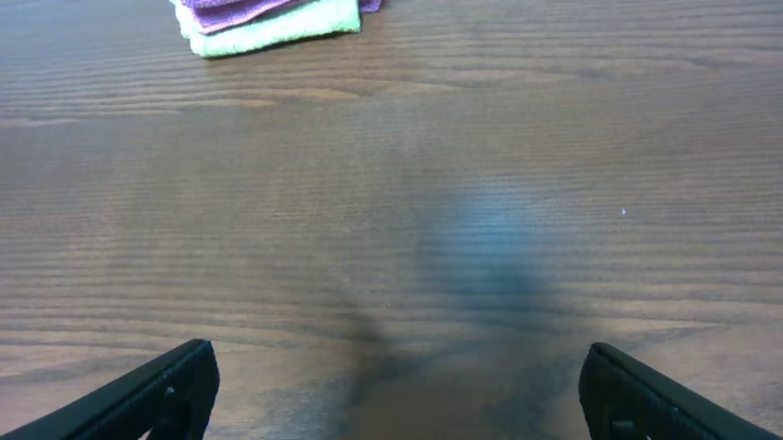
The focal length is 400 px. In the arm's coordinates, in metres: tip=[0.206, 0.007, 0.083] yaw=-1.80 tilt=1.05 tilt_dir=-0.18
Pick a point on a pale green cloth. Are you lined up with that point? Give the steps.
Pale green cloth: pixel (237, 37)
Going straight down, the gripper lands at: (409, 416)
Gap right in the image ≈ -0.134 m
Gap up in the image ≈ 0.276 m
Image right, in the arm's axes = (cos(yaw), sin(yaw)) = (cos(-1.80), sin(-1.80)) = (-0.227, -0.974)
Image up, in the arm's axes = (-sin(yaw), cos(yaw)) = (0.974, -0.227)
Move = gap right × image right + gap up × image up = -0.134 × (-0.227, -0.974) + 0.276 × (0.974, -0.227) = (0.299, 0.068) m
New position = tip + move = (0.206, 0.007) + (0.299, 0.068) = (0.505, 0.075) m
Distance to move = √(0.299² + 0.068²) = 0.307 m
Lined up (within 0.02 m)? 0.307 ≥ 0.02, so no
